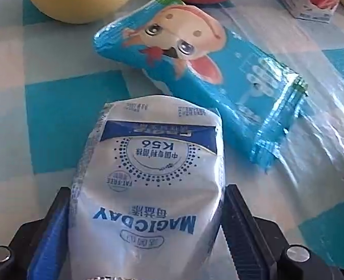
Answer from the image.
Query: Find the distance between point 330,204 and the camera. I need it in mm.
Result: 151 millimetres
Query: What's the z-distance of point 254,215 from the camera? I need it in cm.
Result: 14.0 centimetres
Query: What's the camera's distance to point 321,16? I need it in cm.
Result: 25.2 centimetres
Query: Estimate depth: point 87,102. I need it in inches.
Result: 6.2 inches
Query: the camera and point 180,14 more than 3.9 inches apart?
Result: Yes
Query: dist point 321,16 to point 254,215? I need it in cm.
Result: 21.1 centimetres
